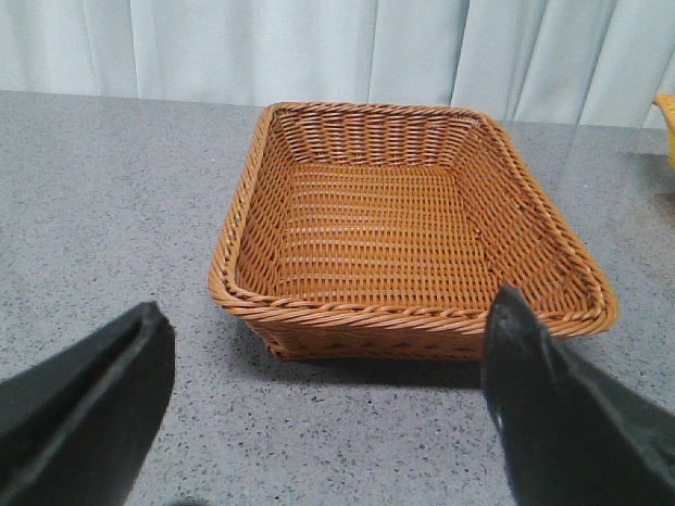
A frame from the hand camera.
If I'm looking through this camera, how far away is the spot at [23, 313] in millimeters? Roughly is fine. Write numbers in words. three hundred seventy-three millimetres
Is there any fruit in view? No, none is visible.
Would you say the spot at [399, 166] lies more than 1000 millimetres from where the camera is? no
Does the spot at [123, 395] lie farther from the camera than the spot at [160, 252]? no
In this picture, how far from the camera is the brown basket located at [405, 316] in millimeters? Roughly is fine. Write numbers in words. two hundred ninety-two millimetres
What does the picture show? An empty brown woven basket sits on a speckled gray surface between two dark, blurry gripper fingers.
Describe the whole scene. A rectangular brown woven basket rests empty on a gray speckled countertop, with a pale paneled wall behind it. Two dark, out-of-focus gripper fingers reach in from the lower corners, and part of a yellow object shows at the right edge.
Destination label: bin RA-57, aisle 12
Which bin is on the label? RA-57
